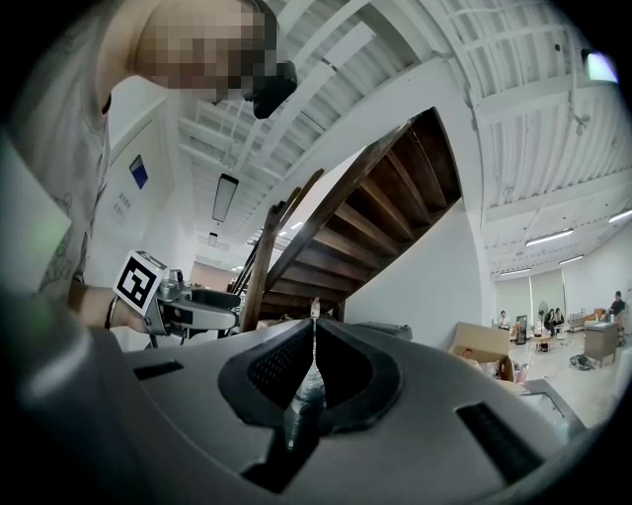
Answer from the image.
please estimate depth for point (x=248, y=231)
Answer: Roughly 3.13 metres
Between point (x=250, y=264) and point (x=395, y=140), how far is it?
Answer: Roughly 2.21 metres
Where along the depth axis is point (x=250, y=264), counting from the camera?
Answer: Roughly 2.09 metres
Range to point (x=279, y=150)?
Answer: Roughly 1.35 metres
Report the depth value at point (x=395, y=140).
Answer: Roughly 0.79 metres
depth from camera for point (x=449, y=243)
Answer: Roughly 1.35 metres
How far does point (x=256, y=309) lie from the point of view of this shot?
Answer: Roughly 1.47 metres
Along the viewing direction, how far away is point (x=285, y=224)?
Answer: Roughly 1.58 metres
